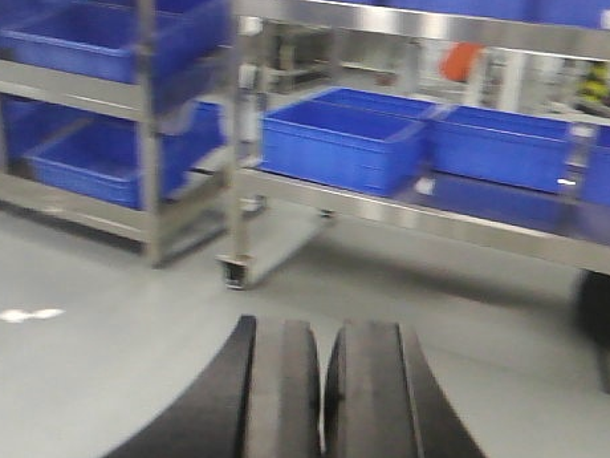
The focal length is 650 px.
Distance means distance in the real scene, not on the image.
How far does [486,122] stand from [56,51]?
145.3 centimetres

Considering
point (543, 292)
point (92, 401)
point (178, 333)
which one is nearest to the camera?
point (92, 401)

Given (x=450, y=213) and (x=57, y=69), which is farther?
(x=57, y=69)

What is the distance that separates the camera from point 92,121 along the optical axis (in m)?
2.446

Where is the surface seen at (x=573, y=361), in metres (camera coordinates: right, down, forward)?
(0.719, 0.355, 1.752)

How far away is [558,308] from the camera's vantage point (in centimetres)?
199.3

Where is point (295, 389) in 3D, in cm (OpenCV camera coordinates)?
(-0.1, 2.4, 9.6)

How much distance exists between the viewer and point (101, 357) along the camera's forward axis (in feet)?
5.367

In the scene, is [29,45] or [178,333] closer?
[178,333]

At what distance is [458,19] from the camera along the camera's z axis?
1570mm

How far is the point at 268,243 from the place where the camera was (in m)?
2.248

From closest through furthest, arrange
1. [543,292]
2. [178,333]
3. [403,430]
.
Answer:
[403,430]
[178,333]
[543,292]

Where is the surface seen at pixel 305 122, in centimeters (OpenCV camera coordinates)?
(0.4, -36.6, 223.2)

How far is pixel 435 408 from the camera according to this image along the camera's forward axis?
0.092 meters

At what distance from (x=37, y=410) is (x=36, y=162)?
3.457ft

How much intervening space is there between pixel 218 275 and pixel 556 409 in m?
1.030

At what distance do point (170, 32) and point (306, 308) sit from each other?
978 millimetres

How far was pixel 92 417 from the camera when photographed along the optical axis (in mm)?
1443

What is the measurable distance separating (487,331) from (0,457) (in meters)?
1.258

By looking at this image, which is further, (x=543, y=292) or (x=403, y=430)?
(x=543, y=292)

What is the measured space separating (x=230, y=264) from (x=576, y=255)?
0.969 m

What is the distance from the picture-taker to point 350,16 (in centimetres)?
168.2

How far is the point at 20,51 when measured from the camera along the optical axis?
2.176 m
